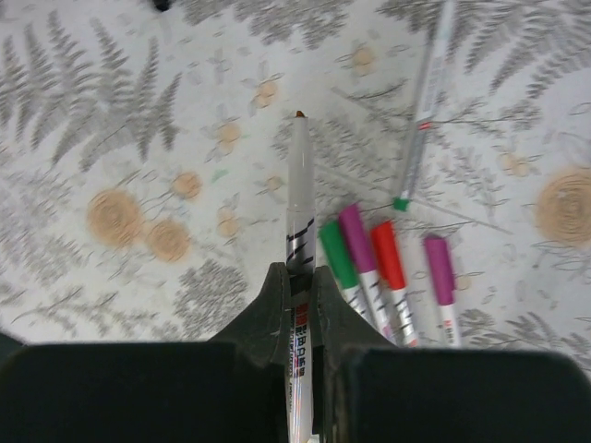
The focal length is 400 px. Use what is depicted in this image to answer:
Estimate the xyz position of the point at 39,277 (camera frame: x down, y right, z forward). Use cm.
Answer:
(4.0, -18.2, 28.6)

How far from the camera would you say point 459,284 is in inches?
9.55

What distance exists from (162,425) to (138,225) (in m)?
0.258

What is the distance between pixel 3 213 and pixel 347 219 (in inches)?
9.54

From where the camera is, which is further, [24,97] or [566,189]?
[24,97]

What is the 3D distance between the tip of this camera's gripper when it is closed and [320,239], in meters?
0.100

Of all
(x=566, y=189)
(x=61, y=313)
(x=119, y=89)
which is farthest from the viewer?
(x=61, y=313)

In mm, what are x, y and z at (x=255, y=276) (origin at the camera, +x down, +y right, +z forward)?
(36, -26, 262)

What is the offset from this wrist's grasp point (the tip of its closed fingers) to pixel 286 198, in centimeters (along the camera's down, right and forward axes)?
(-3.4, -0.9, 10.4)

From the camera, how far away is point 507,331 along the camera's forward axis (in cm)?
24.1

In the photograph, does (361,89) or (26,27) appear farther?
(26,27)

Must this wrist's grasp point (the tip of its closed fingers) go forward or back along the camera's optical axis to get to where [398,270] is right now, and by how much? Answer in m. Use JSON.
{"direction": "forward", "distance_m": 0.088}

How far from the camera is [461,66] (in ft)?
0.755

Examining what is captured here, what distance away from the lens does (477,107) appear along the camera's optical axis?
9.10 inches

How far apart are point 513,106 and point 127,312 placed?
28.0cm

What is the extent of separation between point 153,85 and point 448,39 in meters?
0.183

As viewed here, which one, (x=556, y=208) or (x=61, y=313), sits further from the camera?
(x=61, y=313)

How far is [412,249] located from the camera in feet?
0.803

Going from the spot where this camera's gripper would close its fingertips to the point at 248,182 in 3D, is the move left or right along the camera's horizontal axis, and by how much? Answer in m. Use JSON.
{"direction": "left", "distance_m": 0.033}

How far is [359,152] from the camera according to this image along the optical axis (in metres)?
0.244

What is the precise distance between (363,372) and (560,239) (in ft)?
0.819

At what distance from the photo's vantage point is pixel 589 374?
23.6 centimetres

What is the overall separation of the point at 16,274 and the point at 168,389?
320mm

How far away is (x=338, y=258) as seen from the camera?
24.2cm

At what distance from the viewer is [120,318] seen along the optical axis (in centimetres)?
27.9

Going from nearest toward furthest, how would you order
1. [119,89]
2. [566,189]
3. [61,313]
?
[566,189] → [119,89] → [61,313]

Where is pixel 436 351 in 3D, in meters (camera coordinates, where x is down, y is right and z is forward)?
(0.011, 0.012, 0.034)
